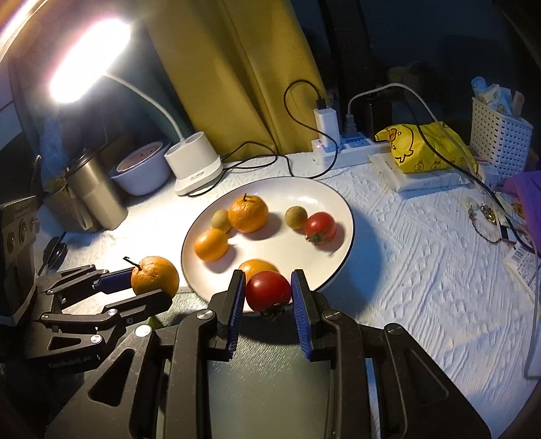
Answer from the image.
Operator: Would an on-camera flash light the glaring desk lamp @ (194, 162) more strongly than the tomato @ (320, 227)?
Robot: No
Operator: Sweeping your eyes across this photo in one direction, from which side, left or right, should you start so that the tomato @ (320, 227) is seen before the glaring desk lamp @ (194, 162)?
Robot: Right
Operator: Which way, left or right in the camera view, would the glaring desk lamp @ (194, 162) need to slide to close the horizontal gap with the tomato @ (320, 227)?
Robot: Right
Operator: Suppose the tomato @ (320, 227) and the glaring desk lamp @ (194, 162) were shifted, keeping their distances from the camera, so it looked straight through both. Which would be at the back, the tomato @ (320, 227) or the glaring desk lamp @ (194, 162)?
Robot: The glaring desk lamp
